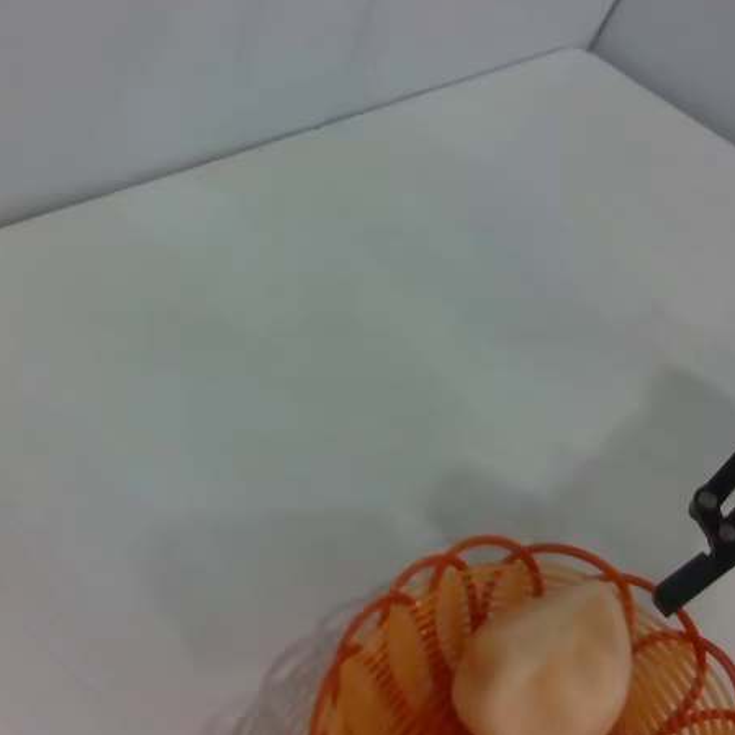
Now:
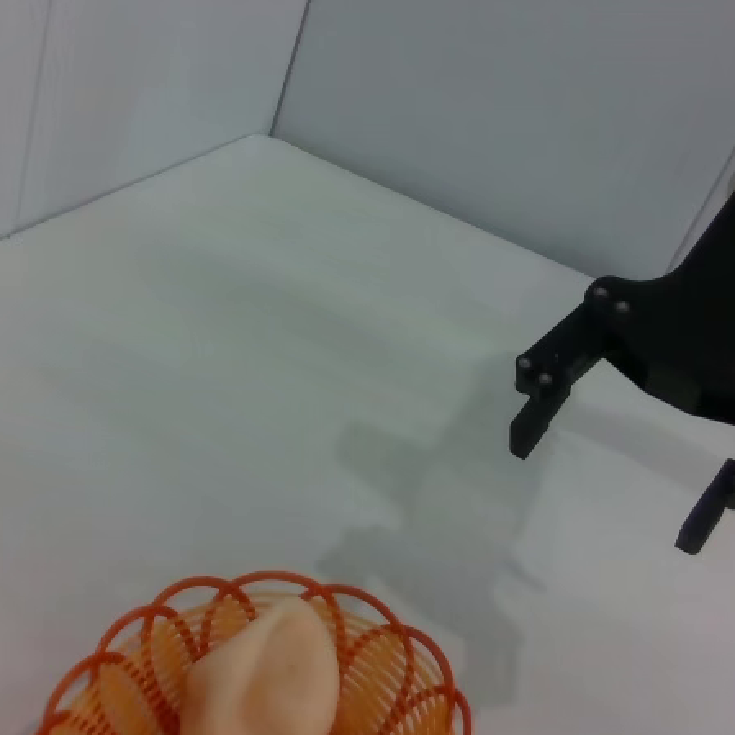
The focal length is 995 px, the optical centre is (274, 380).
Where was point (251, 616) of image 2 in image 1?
[537, 586]
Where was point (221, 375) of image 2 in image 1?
[512, 313]
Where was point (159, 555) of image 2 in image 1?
[433, 493]
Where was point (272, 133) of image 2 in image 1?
[592, 49]
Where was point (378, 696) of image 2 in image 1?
[655, 700]
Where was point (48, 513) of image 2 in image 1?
[331, 425]
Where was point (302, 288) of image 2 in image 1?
[605, 231]
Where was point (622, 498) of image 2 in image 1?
out of view
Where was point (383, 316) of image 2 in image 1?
[690, 278]
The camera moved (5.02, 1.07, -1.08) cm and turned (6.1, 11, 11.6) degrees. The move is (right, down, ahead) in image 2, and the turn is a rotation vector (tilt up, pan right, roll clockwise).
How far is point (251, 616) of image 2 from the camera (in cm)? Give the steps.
Same point in image 1: (537, 586)
Lens distortion: small
Without the rotation = (537, 586) rotated by (-6.1, -11, -11.6) degrees = (391, 651)
Parallax in x = 391 - 251 = 140 px
Pixels from centre = 391 - 274 = 117 px
Depth = (focal length * move right - pixels from centre * move ahead) / parallax = (995 * 5.02 - 117 * (-1.08)) / 140 = (4994.9 - (-126.36)) / 140 = 5121.26 / 140 = 36.6 cm
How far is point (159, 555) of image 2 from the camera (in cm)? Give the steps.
Same point in image 1: (433, 493)
Lens distortion: small
Without the rotation = (433, 493) rotated by (-6.1, -11, -11.6) degrees = (273, 584)
Parallax in x = 273 - 159 = 114 px
Pixels from centre = 273 - 274 = -1 px
Depth = (focal length * move right - pixels from centre * move ahead) / parallax = (995 * 5.02 - (-1) * (-1.08)) / 114 = (4994.9 - 1.08) / 114 = 4993.82 / 114 = 43.8 cm
